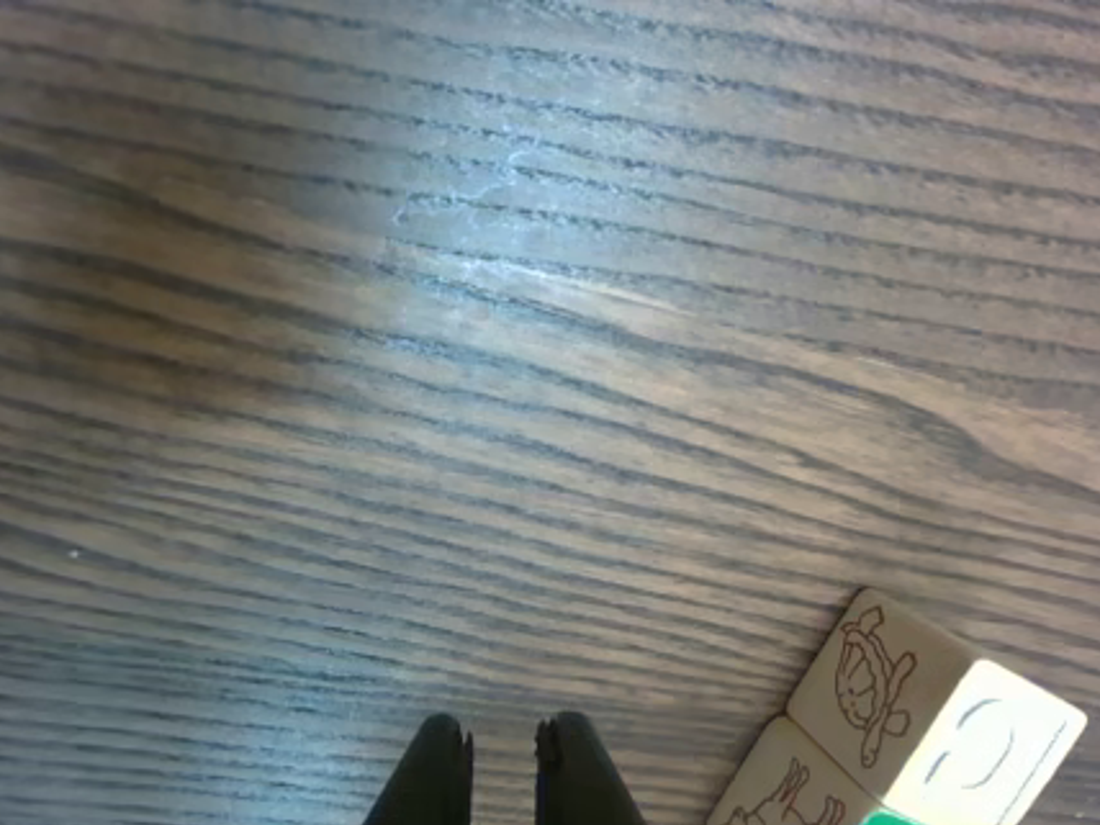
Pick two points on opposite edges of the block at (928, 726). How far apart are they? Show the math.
True span ~ 2.9 cm
Endpoints: (882, 803), (976, 649)
Span in the image = sqrt((976 - 882)**2 + (803 - 649)**2) = 180 px
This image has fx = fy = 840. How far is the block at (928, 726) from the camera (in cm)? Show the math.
Depth = focal length * true span / span in the image = 840 * 2.9 / 180 = 13.5 cm
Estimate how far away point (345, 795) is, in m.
0.150
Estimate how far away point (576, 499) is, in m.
0.145
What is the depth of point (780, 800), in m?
0.146
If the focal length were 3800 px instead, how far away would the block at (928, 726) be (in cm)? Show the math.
Depth = focal length * true span / span in the image = 3800 * 2.9 / 180 = 61.2 cm
